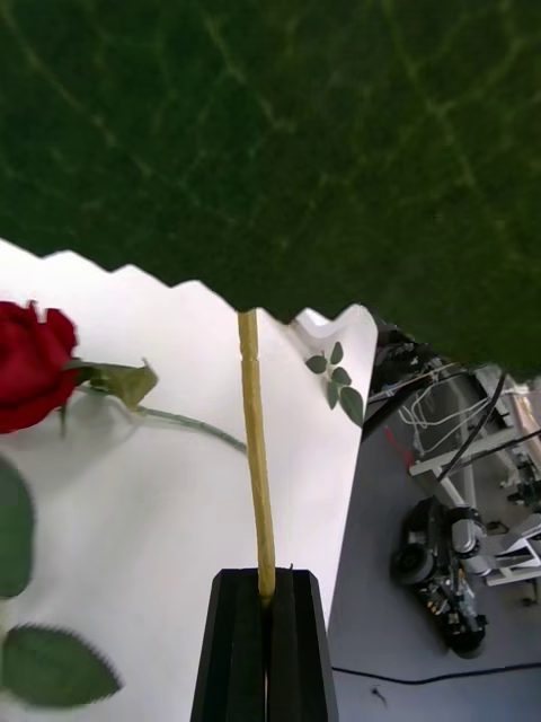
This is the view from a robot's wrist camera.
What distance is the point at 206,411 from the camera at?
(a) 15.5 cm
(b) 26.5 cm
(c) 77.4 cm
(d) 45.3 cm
d

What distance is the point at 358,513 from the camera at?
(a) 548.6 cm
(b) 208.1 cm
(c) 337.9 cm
b

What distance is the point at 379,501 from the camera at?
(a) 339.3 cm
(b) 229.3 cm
b

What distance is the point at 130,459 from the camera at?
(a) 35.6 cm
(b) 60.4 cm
a

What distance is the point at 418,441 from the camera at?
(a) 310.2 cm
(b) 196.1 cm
a

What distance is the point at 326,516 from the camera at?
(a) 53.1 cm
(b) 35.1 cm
a

